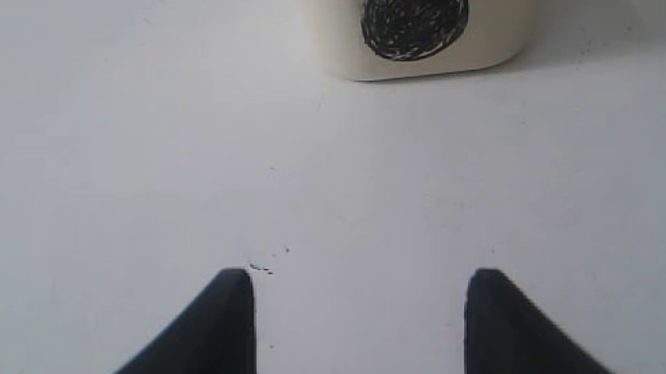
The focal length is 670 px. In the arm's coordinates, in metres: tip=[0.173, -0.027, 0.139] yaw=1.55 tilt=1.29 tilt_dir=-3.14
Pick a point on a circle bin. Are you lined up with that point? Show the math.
Circle bin: pixel (445, 7)
Going straight down, the gripper lands: below the image
Gap right in the image ≈ 0.049 m
Gap up in the image ≈ 0.297 m
Image right, in the arm's axes = (cos(yaw), sin(yaw)) = (cos(1.55), sin(1.55)) = (0.021, 1.000)
Image up, in the arm's axes = (-sin(yaw), cos(yaw)) = (-1.000, 0.021)
Move = gap right * image right + gap up * image up = 0.049 * (0.021, 1.000) + 0.297 * (-1.000, 0.021) = (-0.296, 0.055) m
Goal = tip + move = (0.173, -0.027) + (-0.296, 0.055) = (-0.123, 0.028) m
Distance to move = sqrt((-0.296)^2 + 0.055^2) = 0.301 m
Lined up (within 0.02 m)? 0.301 >= 0.02, so no
